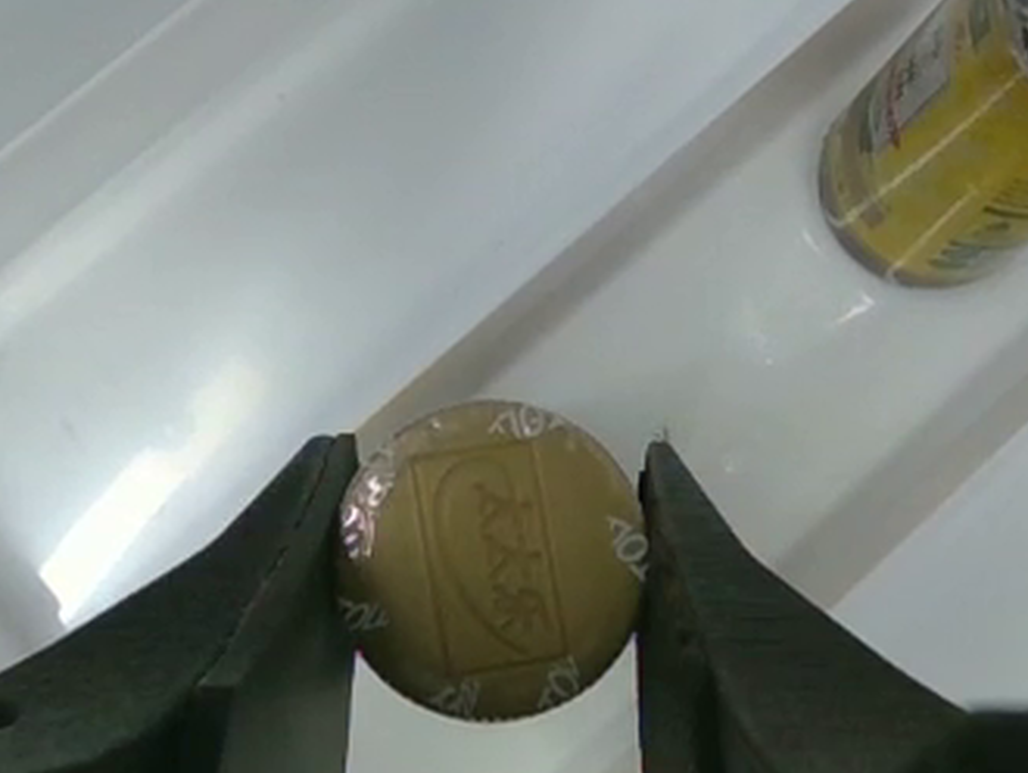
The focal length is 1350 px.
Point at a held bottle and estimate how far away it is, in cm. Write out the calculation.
Location: (490, 568)
Edge pixels: (492, 400), (492, 721)
Span in the image = 721 - 400 = 321 px
True span ≈ 2.8 cm
Depth = focal length * true span / span in the image = 1350 * 2.8 / 321 = 11.8 cm
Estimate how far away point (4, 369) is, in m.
0.270
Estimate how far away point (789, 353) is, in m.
0.275
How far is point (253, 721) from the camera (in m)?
0.095
